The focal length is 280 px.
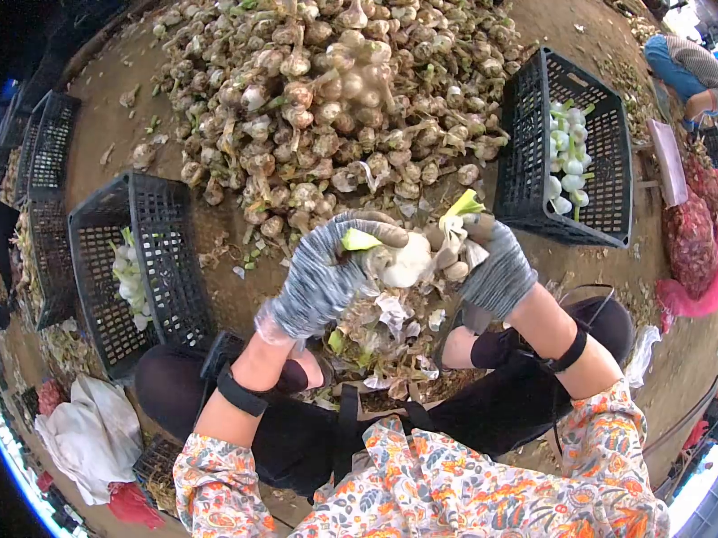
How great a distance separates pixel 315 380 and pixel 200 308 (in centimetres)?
33.8

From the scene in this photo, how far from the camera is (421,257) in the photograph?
0.793ft

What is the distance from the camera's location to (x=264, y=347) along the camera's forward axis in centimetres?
23.7

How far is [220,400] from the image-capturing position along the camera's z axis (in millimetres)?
232

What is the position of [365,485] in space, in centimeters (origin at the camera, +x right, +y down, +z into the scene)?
(0.2, 22.8, 22.5)

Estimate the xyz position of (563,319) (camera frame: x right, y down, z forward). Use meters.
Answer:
(0.218, 0.054, 0.233)

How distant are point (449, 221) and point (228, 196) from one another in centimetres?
58.9

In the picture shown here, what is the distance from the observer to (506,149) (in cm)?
59.3

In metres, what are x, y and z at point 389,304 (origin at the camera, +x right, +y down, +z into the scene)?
(0.064, 0.075, 0.585)

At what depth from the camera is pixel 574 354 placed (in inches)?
8.93

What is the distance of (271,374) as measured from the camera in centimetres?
25.3

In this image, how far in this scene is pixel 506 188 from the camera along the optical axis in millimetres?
585

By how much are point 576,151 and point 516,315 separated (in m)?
0.596

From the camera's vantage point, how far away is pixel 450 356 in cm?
56.9

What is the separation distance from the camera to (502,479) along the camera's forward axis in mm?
183

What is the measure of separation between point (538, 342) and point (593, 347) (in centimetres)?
7.9

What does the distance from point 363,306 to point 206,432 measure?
41.5cm
